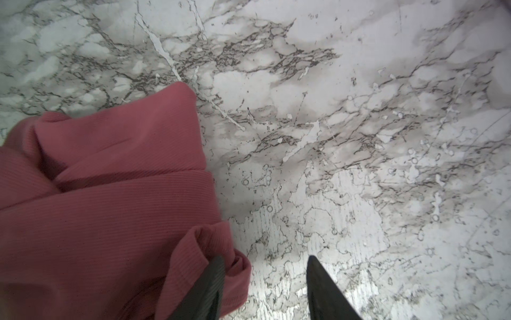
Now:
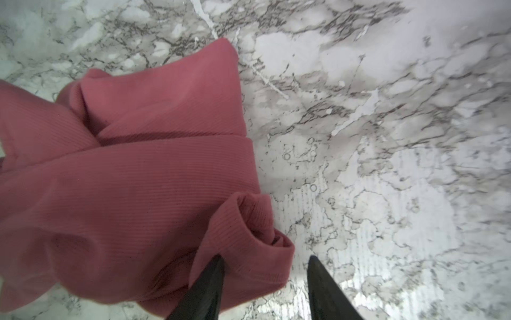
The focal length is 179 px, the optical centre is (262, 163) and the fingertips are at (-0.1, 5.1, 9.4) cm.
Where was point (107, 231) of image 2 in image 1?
[66, 277]
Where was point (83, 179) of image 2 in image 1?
[39, 229]
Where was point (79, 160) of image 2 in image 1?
[35, 210]
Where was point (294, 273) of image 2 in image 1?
[256, 288]
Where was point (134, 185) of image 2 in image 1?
[94, 229]
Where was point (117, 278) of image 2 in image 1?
[78, 318]
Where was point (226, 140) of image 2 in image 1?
[185, 176]
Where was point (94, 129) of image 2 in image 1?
[50, 172]
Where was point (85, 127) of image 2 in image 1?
[41, 172]
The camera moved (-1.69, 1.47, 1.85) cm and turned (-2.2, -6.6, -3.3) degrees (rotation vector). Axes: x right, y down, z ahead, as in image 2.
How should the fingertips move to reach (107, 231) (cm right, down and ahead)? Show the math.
Match in image 1: (66, 277)
Lens distortion: small, but non-square pixels can throw off triangulation
Depth by eye ≈ 8.6 cm
Right of the camera ≈ -7.5 cm
Down from the camera ≈ 3.0 cm
Offset = (right, down, depth) - fingertips = (-7.5, 3.0, 8.6) - (-0.1, 5.1, 9.4) = (-7.4, -2.1, -0.8) cm
Between the fingers? no
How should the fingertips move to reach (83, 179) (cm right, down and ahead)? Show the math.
Match in image 1: (39, 229)
Lens distortion: small, but non-square pixels can throw off triangulation
Depth by eye ≈ 8.9 cm
Right of the camera = (x - centre x) * depth / focal length = (83 - 262) * 8.9 / 179 = -8.9 cm
Down from the camera = (y - centre y) * depth / focal length = (179 - 163) * 8.9 / 179 = 0.8 cm
Offset = (right, down, depth) - fingertips = (-8.9, 0.8, 8.9) - (-0.1, 5.1, 9.4) = (-8.8, -4.3, -0.5) cm
Between the fingers? no
